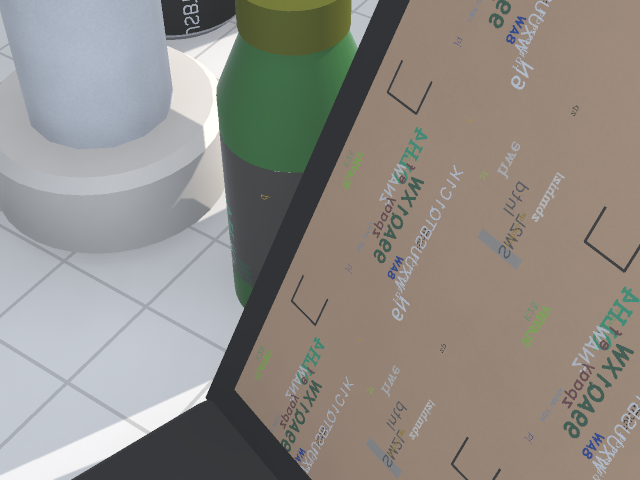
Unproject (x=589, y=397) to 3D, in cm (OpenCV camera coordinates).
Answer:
(5.4, 3.2, 20.3)

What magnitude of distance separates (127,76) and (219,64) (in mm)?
109

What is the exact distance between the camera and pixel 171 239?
0.35 metres

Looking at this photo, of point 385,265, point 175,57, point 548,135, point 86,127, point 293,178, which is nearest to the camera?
point 548,135

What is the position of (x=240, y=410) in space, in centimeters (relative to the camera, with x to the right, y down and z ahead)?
(-2.2, 4.7, 28.0)

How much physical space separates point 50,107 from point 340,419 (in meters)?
0.14

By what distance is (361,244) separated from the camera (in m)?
0.24

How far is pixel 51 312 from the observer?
0.33 m

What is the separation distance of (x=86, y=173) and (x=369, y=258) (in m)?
0.12

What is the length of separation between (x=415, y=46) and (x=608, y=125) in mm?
52

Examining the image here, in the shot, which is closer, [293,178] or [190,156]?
[293,178]

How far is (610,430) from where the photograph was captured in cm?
20.0

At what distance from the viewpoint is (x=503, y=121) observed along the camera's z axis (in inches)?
8.44

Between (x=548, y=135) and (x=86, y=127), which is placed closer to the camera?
(x=548, y=135)

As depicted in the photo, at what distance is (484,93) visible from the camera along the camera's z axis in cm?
21.7

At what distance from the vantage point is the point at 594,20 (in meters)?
0.20

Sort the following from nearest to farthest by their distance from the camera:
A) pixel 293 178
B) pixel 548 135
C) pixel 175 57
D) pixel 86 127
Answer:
pixel 548 135 → pixel 293 178 → pixel 86 127 → pixel 175 57

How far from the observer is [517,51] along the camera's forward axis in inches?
8.31

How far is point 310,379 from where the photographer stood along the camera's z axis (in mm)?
259

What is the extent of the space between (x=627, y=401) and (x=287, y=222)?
10.2 cm

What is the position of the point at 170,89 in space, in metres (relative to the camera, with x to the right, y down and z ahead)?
(-0.051, -0.051, 0.344)

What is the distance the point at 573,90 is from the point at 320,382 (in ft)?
0.33
